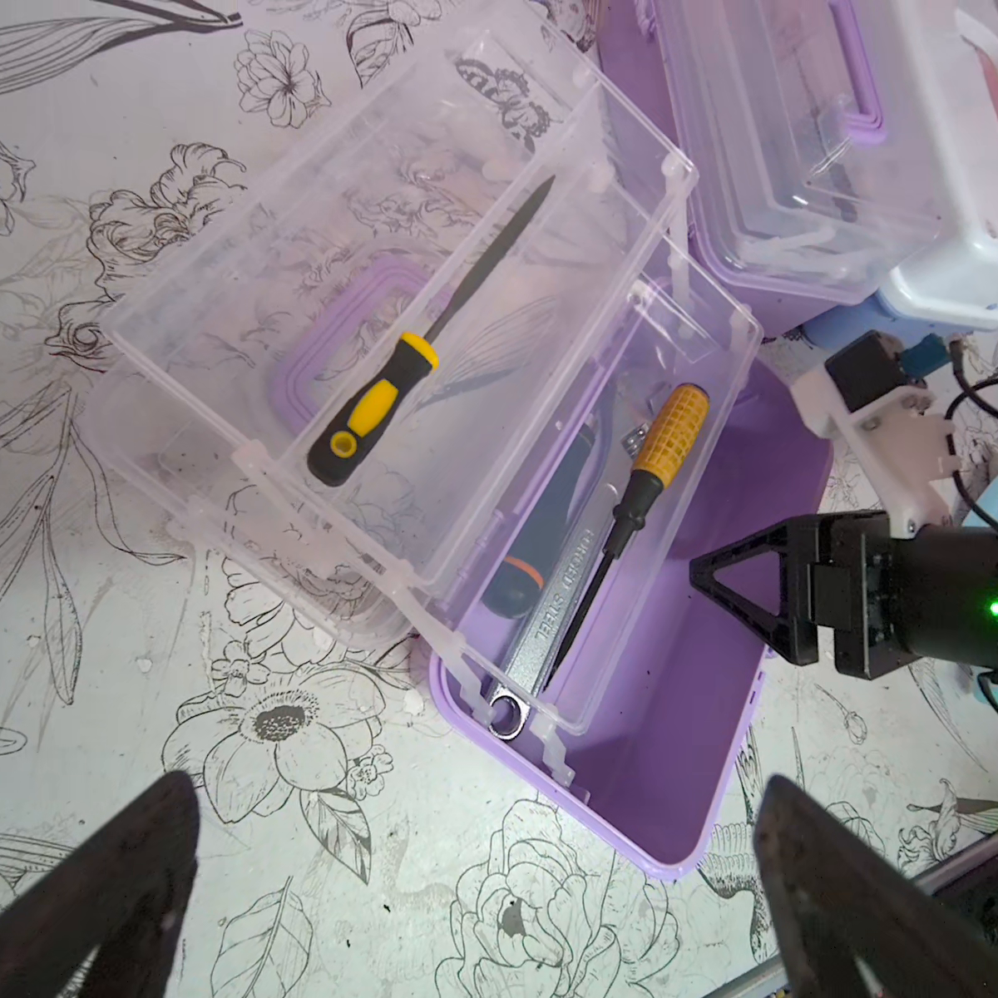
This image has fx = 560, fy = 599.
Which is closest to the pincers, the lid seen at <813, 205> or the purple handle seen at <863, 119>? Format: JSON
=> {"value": "lid"}
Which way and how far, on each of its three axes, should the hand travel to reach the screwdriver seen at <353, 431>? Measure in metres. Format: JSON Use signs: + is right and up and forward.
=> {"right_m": -0.05, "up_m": 0.01, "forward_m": 0.13}
